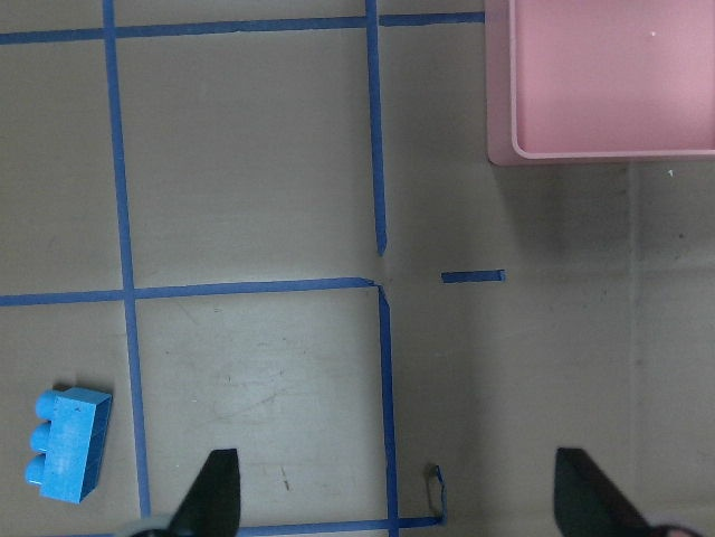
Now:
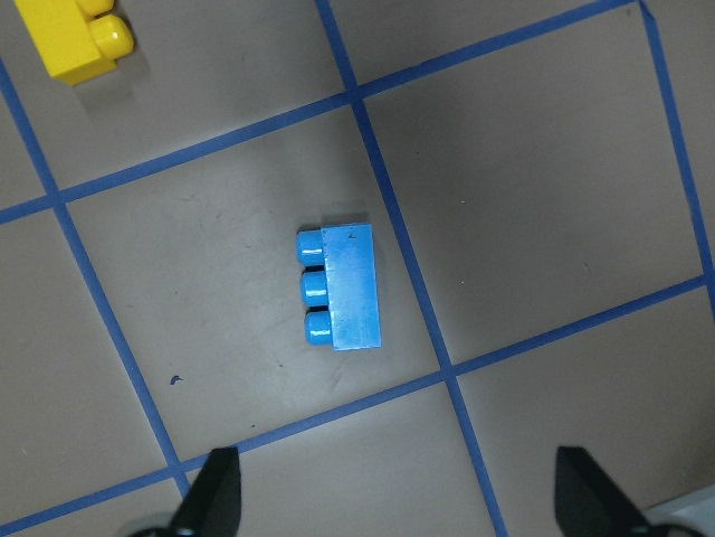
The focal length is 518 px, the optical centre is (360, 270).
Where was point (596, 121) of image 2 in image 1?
[319, 366]
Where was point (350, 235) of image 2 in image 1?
[77, 408]
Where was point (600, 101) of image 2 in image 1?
[327, 352]
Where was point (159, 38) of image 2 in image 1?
out of view
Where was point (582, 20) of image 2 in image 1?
[325, 286]
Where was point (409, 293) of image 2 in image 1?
[131, 461]
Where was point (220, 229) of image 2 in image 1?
out of view
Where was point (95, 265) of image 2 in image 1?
out of view
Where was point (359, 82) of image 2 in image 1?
[136, 286]
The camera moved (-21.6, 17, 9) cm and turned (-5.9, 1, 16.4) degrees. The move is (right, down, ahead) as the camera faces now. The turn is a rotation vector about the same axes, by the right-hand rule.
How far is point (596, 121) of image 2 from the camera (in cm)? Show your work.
Match in image 1: (319, 366)
Lens distortion: small
Corrected for the turn = (319, 366) rotated by (5.9, -1, -16.4) degrees = (332, 321)
Disparity in x = 332 − 596 = -264 px
Pixels from centre = 332 − 360 = -28 px
Depth = (focal length × move right − pixels from centre × move ahead) / disparity = (518 × (-21.6) − (-28) × 9) / (-264) = (-11188.8 − (-252)) / (-264) = -10936.8 / (-264) = 41.4 cm
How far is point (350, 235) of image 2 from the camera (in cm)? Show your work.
Match in image 1: (77, 408)
Lens distortion: small
Corrected for the turn = (77, 408) rotated by (5.9, -1, -16.4) degrees = (116, 427)
Disparity in x = 116 − 350 = -234 px
Pixels from centre = 116 − 360 = -244 px
Depth = (focal length × move right − pixels from centre × move ahead) / disparity = (518 × (-21.6) − (-244) × 9) / (-234) = (-11188.8 − (-2196)) / (-234) = -8992.8 / (-234) = 38.4 cm
